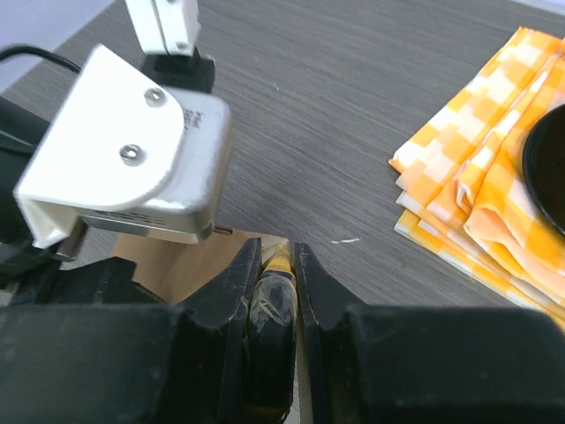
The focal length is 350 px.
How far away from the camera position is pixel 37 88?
1.299 feet

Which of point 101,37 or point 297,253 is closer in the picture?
point 297,253

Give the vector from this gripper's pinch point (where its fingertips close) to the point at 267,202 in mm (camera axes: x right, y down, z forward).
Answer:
(-11, -26, 149)

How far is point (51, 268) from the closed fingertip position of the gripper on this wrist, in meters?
0.102

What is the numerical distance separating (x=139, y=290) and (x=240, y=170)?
0.159 m

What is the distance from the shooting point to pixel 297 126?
32.9 centimetres

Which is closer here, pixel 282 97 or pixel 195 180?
pixel 195 180

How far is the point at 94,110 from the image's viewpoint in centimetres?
9.0

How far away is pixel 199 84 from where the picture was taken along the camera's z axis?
0.344 ft

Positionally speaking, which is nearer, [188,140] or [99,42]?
[188,140]

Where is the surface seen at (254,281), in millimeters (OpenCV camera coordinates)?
(-8, 20, 100)

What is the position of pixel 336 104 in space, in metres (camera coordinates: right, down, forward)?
(0.051, -0.103, 0.334)

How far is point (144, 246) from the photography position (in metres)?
0.261

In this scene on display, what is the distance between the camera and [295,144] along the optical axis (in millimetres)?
320

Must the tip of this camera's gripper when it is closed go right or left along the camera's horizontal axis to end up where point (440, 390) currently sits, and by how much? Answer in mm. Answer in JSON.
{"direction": "right", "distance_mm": 16}

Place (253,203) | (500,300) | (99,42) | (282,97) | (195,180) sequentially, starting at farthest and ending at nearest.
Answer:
(99,42) → (282,97) → (253,203) → (500,300) → (195,180)

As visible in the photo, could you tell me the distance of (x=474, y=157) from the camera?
271 millimetres

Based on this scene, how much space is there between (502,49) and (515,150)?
0.404ft

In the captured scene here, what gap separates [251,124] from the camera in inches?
13.25

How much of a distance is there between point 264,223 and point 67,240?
0.179 m

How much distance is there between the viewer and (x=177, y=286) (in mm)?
242

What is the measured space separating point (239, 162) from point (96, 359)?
295 millimetres

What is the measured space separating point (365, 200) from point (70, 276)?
8.55 inches

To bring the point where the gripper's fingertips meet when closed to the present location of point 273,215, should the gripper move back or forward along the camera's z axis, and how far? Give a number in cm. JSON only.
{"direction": "forward", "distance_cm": 14.4}

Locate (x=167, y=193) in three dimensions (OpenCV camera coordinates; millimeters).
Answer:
(-30, -5, 88)

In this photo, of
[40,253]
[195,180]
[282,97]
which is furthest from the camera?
[282,97]

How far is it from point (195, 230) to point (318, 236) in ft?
0.622
